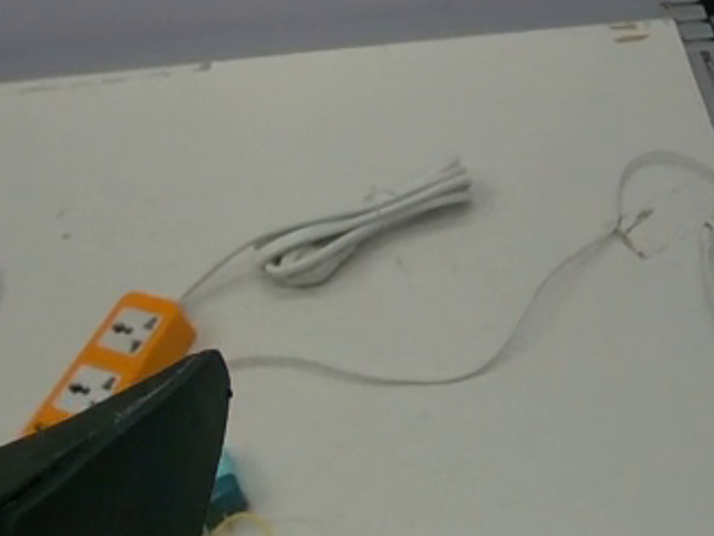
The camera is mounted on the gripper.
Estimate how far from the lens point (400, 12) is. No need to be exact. Approximately 83 cm.
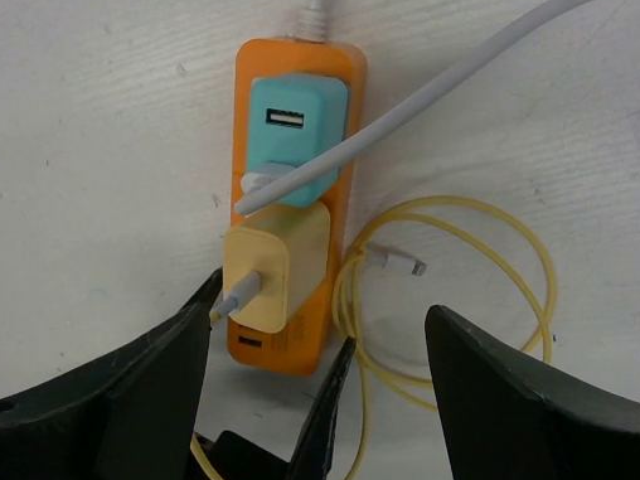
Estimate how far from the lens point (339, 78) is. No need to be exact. Approximately 19 cm.
